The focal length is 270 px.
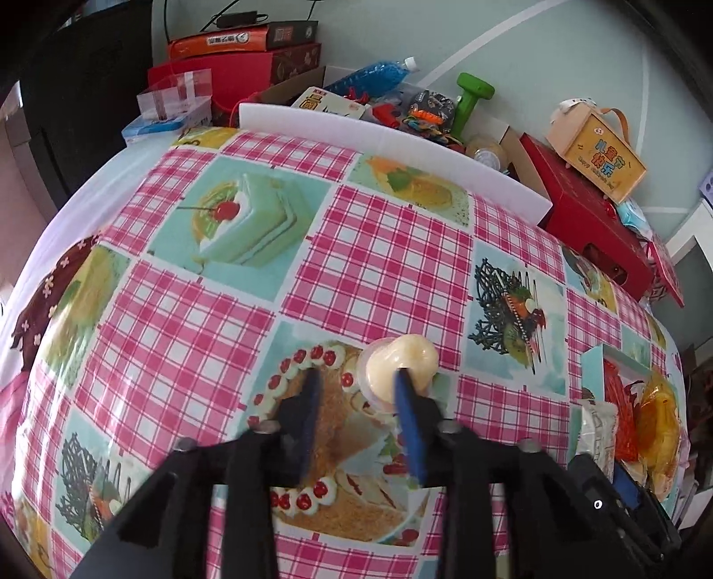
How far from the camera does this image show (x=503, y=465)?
0.063 metres

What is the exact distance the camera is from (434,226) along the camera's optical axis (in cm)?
21.7

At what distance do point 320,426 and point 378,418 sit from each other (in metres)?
0.033

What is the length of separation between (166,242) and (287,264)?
0.101 metres

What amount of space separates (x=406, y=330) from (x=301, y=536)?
0.468 feet

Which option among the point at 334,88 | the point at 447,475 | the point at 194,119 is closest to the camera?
the point at 447,475

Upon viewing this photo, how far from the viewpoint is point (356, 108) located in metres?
0.339

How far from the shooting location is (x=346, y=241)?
19.7 cm

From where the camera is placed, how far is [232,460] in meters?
0.061

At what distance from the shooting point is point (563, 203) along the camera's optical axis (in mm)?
290

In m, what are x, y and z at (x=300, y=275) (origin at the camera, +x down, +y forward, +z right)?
(-0.021, 0.180, -0.037)

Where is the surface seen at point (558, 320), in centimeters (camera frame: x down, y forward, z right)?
(1.3, 20.9, 19.3)

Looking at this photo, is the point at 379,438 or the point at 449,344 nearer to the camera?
the point at 379,438

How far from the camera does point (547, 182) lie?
32.2 centimetres

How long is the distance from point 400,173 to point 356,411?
21.2cm

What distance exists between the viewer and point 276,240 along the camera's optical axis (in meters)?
0.187

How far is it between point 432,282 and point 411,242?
0.036m

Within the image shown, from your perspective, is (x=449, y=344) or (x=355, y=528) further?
(x=449, y=344)

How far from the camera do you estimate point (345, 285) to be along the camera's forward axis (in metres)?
0.184

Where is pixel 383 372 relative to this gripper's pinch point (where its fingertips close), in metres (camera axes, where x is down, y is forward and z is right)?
(-0.002, 0.004, 0.014)

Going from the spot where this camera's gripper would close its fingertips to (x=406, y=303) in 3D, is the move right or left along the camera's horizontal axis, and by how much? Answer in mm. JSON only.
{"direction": "right", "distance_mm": 35}

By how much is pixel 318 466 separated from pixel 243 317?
99 millimetres

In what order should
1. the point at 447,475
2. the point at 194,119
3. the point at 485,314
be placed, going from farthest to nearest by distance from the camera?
the point at 194,119, the point at 485,314, the point at 447,475

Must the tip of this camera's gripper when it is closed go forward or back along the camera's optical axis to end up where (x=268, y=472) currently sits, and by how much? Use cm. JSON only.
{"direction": "back", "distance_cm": 6.7}

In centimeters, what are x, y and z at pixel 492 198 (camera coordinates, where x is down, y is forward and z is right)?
(-12.6, 27.4, 16.0)

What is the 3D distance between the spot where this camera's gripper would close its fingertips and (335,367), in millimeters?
29

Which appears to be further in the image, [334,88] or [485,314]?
[334,88]
